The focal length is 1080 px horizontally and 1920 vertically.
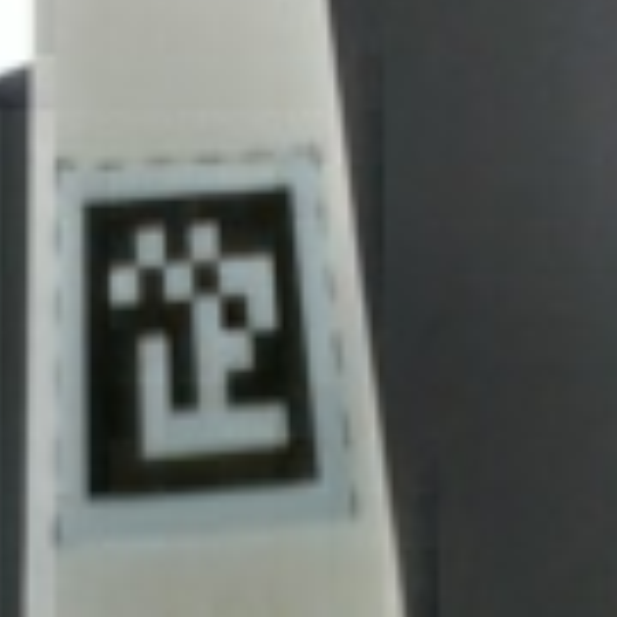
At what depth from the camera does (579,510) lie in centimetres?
35.7

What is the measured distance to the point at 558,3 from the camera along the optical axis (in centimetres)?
27.3

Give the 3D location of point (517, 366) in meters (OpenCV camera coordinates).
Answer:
(0.060, 0.010, 0.324)

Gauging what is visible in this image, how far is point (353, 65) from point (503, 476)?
0.109m

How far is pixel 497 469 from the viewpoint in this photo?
0.343 meters

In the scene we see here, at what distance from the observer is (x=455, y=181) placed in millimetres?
291

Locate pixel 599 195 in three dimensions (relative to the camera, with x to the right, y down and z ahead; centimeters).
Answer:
(7.6, -1.6, 30.0)

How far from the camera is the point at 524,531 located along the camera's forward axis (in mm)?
359

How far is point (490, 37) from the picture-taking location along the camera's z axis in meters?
0.273

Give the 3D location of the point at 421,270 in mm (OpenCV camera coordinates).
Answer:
(30, -6, 303)

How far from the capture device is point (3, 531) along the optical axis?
0.321 m

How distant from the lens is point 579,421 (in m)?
0.339

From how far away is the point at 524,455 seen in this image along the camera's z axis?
34.2cm
